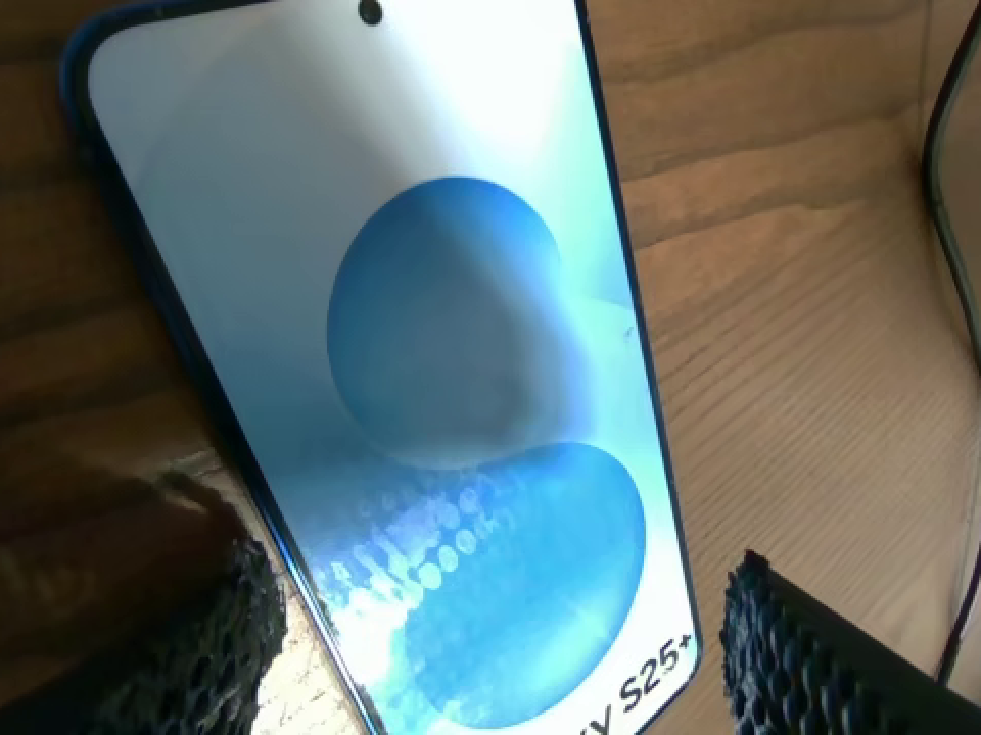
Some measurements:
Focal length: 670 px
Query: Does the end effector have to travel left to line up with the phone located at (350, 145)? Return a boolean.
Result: True
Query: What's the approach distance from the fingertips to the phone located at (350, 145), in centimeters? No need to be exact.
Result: About 2cm
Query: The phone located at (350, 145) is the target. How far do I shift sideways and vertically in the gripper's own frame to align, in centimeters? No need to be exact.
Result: 2cm to the left, 6cm up
